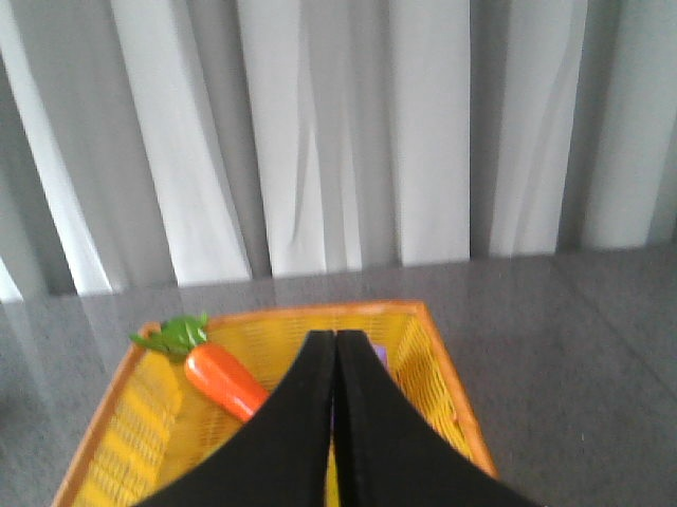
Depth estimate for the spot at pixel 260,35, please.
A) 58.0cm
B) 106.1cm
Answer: A
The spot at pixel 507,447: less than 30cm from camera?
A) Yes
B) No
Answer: B
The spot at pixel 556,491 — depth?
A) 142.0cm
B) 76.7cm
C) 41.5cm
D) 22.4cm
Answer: C
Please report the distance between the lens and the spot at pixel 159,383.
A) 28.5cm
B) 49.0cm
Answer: B
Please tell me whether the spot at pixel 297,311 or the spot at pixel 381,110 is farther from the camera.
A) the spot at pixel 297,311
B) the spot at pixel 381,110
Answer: B
